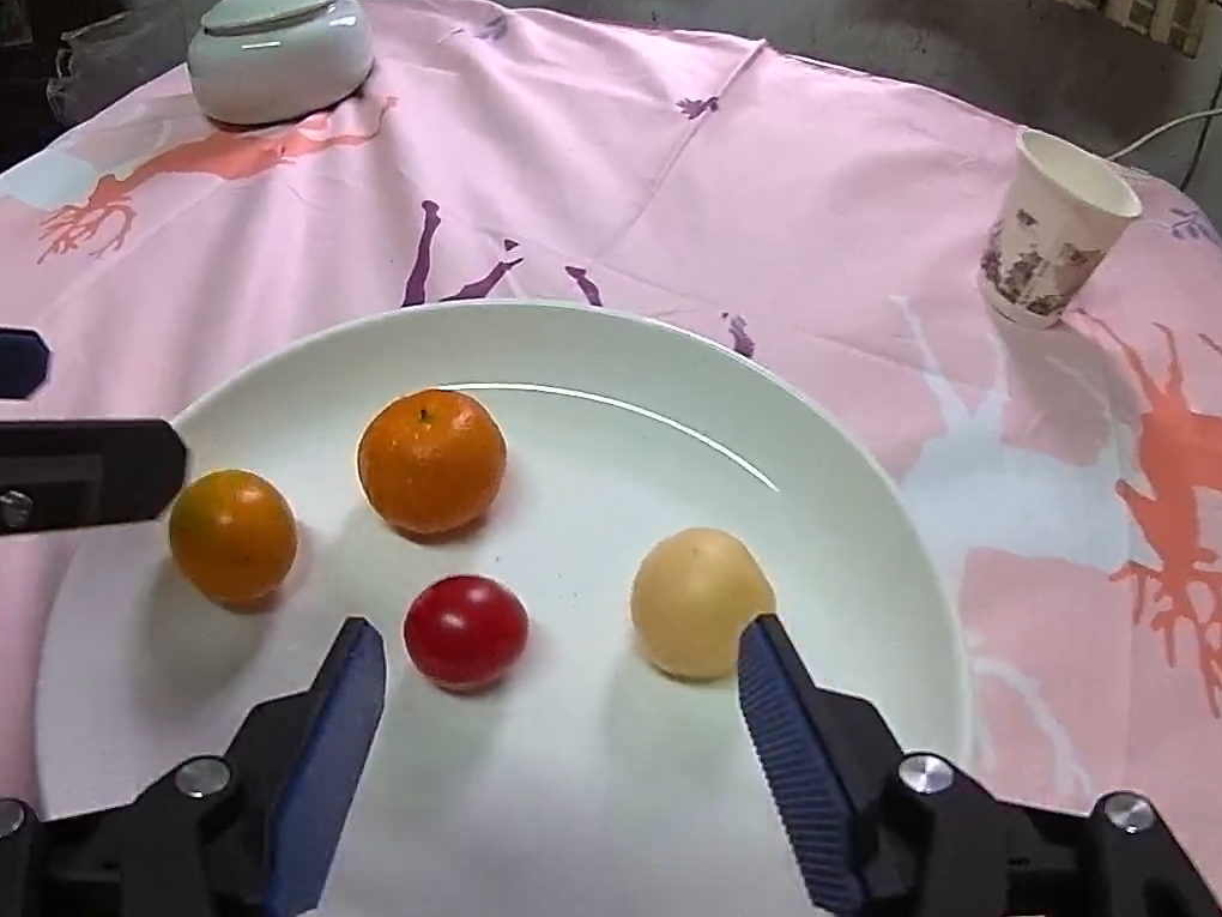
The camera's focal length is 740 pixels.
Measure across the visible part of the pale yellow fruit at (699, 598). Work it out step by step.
True size ≈ 4.2 cm
Edge pixels: (655, 668), (738, 539)
Apparent size = √((738 − 655)² + (668 − 539)²) = 153 px
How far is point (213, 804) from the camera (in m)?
0.068
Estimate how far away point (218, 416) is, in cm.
22.8
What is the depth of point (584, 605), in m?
0.215
